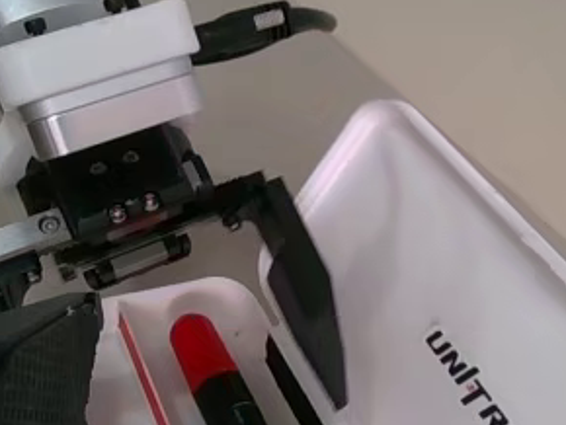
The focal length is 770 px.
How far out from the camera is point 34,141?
18.7 cm

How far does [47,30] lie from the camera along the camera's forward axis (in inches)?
9.31

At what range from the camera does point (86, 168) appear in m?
0.228

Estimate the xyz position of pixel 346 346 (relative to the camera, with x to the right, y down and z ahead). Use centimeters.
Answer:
(2.2, 4.6, 26.1)

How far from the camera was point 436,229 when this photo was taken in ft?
0.790

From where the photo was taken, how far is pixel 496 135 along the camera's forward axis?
0.454 metres

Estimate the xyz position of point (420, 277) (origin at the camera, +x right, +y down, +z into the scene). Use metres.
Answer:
(0.044, 0.021, 0.242)

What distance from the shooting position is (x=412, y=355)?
9.43 inches

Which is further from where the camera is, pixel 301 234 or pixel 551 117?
pixel 551 117

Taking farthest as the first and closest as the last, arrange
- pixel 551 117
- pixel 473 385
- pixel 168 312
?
pixel 551 117
pixel 168 312
pixel 473 385

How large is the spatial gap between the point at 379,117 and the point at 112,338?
126mm

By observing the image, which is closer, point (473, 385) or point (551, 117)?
point (473, 385)

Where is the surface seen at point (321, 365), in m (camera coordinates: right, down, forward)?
(0.012, 0.048, 0.241)

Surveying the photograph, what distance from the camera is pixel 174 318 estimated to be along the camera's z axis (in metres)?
0.289

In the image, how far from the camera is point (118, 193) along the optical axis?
0.746 ft

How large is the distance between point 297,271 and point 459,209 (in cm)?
5.4

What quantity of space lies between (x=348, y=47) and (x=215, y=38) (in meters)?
0.317

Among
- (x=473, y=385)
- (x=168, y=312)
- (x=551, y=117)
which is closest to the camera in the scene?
(x=473, y=385)

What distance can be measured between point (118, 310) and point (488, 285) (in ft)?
0.448

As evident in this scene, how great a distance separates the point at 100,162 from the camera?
229mm

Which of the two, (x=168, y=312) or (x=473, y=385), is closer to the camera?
(x=473, y=385)

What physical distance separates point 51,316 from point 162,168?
14.7 cm

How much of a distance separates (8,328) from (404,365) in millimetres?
177
